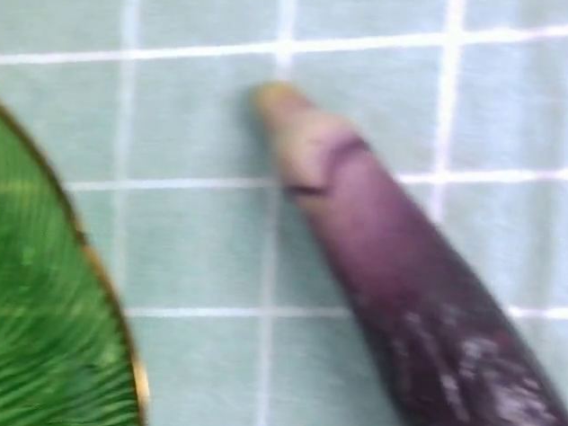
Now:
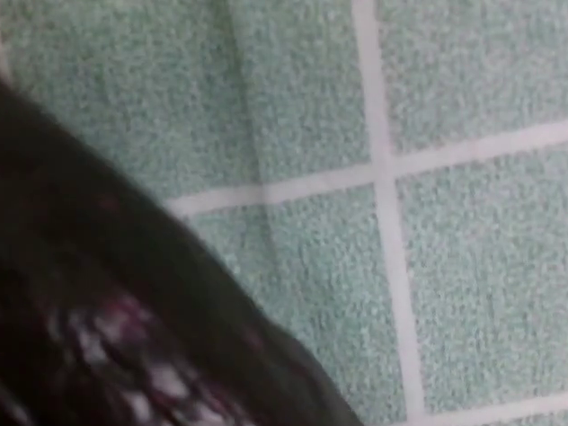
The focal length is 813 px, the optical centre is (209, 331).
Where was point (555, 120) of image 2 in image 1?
out of view
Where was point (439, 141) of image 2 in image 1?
out of view
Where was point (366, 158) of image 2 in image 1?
out of view
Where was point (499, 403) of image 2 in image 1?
out of view
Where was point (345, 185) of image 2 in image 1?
out of view
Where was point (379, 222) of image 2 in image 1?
out of view
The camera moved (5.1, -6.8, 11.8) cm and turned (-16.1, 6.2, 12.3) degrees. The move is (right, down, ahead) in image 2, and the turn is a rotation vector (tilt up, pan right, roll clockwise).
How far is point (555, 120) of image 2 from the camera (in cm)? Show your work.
Same point in image 1: out of view, so can't triangulate
Depth ≈ 9.9 cm
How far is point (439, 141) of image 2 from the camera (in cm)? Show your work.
Same point in image 1: out of view, so can't triangulate
Depth ≈ 10.0 cm
